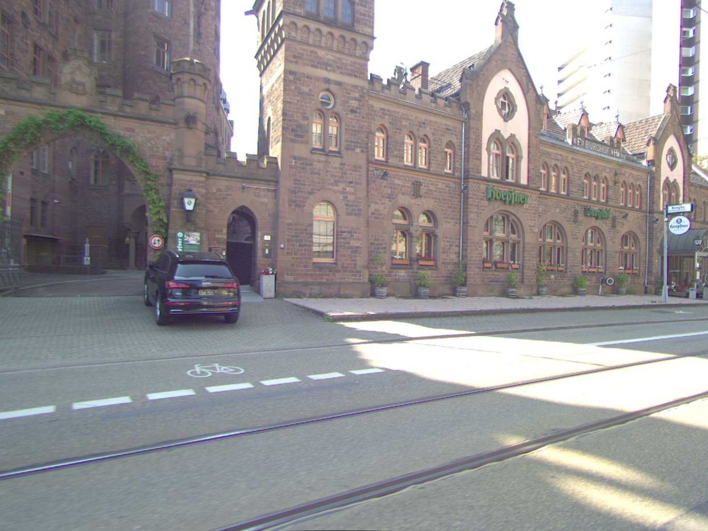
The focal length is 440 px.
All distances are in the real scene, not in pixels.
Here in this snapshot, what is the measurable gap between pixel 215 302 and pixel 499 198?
15708 millimetres

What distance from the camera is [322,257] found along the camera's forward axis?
1637cm

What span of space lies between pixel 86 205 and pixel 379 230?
20150 mm

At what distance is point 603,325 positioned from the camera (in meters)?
13.7

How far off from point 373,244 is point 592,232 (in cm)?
1634

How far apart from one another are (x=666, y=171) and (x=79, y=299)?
116 feet

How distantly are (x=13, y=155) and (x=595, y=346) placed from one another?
15735 mm

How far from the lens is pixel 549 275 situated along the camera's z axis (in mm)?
24058

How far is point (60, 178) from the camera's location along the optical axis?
24764 millimetres

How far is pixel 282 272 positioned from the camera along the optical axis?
15.4 metres

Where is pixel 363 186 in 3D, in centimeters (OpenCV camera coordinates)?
(38, -293, 1694)

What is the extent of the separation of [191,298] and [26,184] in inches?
723

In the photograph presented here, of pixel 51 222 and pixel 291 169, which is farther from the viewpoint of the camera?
pixel 51 222

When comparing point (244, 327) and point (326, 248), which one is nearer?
point (244, 327)

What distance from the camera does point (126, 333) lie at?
8.66 meters

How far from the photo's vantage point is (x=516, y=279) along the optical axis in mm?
22115

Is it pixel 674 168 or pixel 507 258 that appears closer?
pixel 507 258

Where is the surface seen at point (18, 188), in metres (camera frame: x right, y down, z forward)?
(-16.54, -3.66, 21.02)

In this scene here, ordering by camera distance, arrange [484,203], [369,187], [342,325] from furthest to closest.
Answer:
[484,203] > [369,187] > [342,325]

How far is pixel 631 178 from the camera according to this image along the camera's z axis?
28.7m

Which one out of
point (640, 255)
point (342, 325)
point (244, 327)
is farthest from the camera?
point (640, 255)

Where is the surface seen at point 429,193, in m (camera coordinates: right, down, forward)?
(3.28, -3.05, 19.28)

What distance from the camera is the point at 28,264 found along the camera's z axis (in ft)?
69.6
